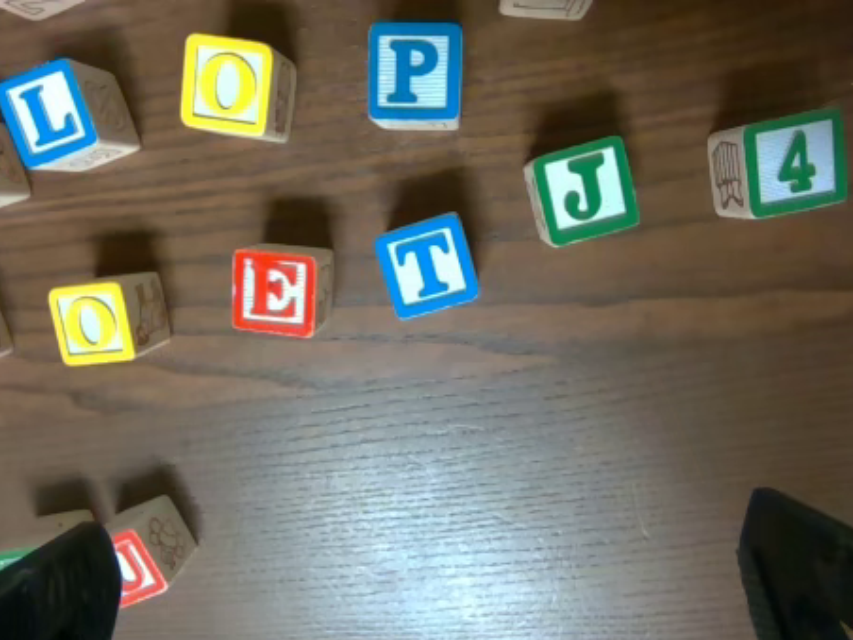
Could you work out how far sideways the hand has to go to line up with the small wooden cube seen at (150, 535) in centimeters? Left by 10.9cm.
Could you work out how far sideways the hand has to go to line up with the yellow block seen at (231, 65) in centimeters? Left by 6.0cm.
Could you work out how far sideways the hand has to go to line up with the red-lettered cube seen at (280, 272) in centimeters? Left by 4.7cm.
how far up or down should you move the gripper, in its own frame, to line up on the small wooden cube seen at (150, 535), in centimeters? Down by 10.9cm.
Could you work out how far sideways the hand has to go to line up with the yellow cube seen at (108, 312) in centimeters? Left by 11.2cm.
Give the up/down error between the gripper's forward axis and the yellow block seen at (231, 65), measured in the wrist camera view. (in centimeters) Up by 6.9cm.
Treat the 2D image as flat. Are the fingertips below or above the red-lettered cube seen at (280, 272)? Below.
